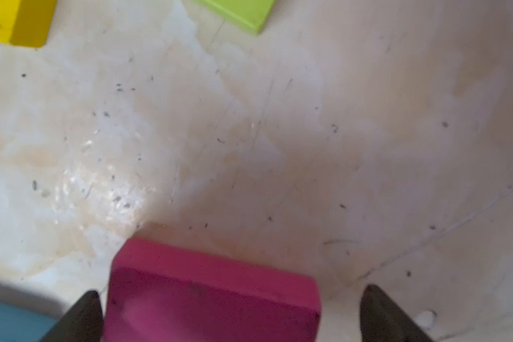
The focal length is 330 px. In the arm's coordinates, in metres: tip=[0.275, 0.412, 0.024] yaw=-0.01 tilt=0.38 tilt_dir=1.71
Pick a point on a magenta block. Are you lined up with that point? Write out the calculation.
Magenta block: pixel (213, 326)
Where the gripper would land: (226, 314)
Error right in the picture ≈ -0.004 m
Error up in the picture ≈ -0.004 m
Picture right, in the arm's axes = (cos(yaw), sin(yaw)) = (cos(-0.01), sin(-0.01)) = (1.000, -0.010)
Picture up, in the arm's axes = (-sin(yaw), cos(yaw)) = (0.010, 1.000)
Move = error right × picture right + error up × picture up = -0.004 × (1.000, -0.010) + (-0.004) × (0.010, 1.000) = (-0.004, -0.004) m
New position = tip + move = (0.275, 0.412) + (-0.004, -0.004) = (0.271, 0.408) m
Distance to move = √((-0.004)² + (-0.004)²) = 0.006 m
Lined up (within 0.02 m)? 0.006 < 0.02, so yes
